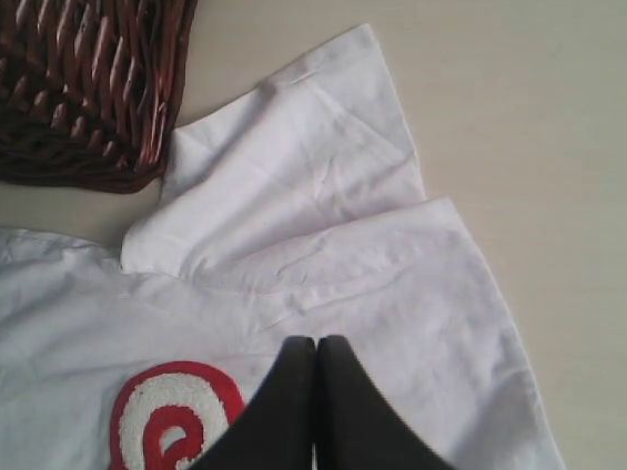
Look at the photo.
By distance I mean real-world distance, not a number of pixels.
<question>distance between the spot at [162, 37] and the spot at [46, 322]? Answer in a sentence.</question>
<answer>The actual distance between the spot at [162, 37] and the spot at [46, 322] is close to 19.0 centimetres.</answer>
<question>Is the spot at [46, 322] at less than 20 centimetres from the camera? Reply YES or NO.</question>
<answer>NO.</answer>
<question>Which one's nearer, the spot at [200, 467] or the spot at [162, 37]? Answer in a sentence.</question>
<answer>Of the spot at [200, 467] and the spot at [162, 37], the lower depth value goes to the spot at [200, 467].</answer>
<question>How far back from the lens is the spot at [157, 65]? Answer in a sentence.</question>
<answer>Seen from the camera, the spot at [157, 65] lies at a depth of 33.3 centimetres.</answer>
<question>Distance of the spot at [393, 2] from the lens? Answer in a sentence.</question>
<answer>From where the picture was taken, the spot at [393, 2] is about 34.7 centimetres away.</answer>
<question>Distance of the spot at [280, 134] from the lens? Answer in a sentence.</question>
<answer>The distance from the camera to the spot at [280, 134] is 34.0 centimetres.</answer>
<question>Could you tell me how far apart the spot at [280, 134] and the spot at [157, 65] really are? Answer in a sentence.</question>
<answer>distance from the spot at [280, 134] to the spot at [157, 65] is roughly 8.5 centimetres</answer>
